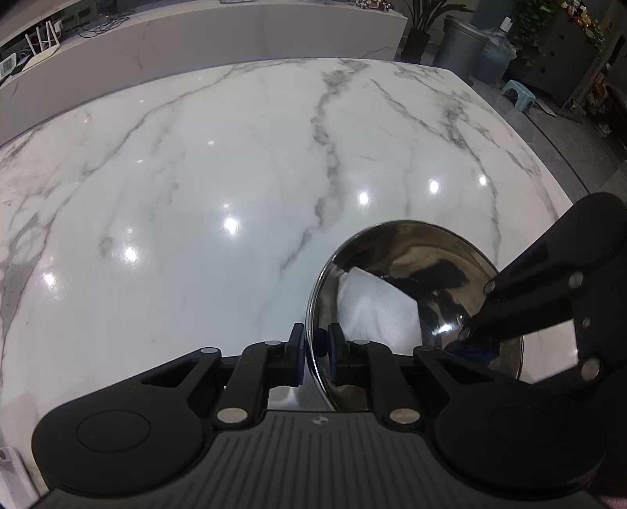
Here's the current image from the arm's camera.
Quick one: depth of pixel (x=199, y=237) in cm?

21.9 cm

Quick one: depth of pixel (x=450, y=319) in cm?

19.5 cm

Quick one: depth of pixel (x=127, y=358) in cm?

16.5 cm

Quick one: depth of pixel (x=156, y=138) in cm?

26.8 cm

